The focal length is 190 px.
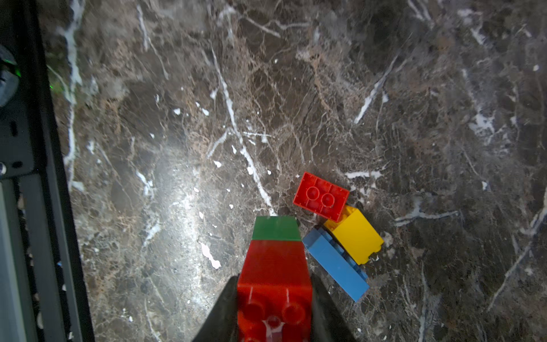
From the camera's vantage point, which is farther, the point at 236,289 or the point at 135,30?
the point at 135,30

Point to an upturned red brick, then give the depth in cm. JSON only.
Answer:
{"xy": [321, 197], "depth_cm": 19.0}

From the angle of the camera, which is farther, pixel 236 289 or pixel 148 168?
pixel 148 168

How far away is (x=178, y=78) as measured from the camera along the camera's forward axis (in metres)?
0.210

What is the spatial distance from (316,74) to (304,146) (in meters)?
0.076

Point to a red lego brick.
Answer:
(274, 264)

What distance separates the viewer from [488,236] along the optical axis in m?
0.211

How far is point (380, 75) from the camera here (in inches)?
8.35

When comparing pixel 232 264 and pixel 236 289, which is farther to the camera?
pixel 232 264

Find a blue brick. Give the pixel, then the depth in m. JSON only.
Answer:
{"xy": [334, 260], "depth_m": 0.178}

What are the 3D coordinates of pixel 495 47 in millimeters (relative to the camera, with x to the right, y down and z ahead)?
(251, -134, 214)

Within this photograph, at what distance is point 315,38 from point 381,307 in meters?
0.285

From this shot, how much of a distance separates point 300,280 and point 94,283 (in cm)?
24.6

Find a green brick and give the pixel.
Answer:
(277,228)

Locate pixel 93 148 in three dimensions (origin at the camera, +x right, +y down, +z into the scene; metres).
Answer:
(-0.193, -0.028, 0.208)

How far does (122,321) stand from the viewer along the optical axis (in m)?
0.206

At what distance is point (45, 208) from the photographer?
206mm

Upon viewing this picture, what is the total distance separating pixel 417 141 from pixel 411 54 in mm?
90

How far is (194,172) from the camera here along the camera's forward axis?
20.9 centimetres

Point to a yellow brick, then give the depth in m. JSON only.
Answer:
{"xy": [355, 234], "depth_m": 0.178}

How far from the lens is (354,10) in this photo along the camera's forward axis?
21.3 centimetres

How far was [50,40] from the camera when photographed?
0.685ft
